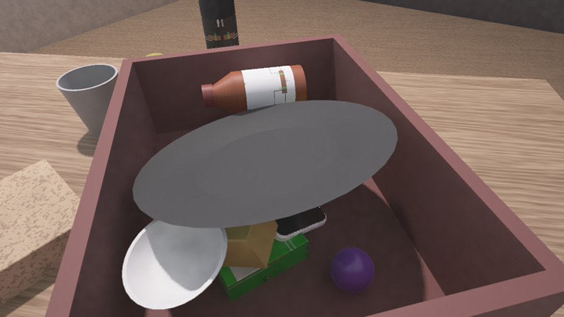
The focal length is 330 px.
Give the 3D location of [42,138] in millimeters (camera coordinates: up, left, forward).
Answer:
(31, 369, 516)

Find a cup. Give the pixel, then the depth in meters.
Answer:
[90, 98], 0.458 meters

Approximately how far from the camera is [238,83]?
0.415 metres

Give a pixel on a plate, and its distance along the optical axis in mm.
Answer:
(265,164), 314 mm

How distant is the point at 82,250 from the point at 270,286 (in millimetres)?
168

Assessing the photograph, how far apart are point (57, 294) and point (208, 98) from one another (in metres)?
0.277

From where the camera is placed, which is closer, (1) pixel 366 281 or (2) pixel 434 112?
(1) pixel 366 281

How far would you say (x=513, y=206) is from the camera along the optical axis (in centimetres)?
38.7

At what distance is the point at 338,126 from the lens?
0.349 m

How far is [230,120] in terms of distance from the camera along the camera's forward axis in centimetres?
41.8

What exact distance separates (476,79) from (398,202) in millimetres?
388

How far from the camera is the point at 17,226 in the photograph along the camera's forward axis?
340mm

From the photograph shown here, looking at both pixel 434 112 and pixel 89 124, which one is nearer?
pixel 89 124

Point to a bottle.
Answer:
(256, 88)

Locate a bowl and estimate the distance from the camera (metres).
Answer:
(172, 263), 0.265 metres

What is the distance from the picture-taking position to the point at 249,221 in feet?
0.713

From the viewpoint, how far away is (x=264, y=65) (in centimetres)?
47.7

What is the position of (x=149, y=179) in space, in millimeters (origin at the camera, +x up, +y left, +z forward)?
(-20, 123, 311)

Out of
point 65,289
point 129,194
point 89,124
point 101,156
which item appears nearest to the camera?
point 65,289

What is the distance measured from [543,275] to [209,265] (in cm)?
21.8

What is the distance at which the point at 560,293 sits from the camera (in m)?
0.189
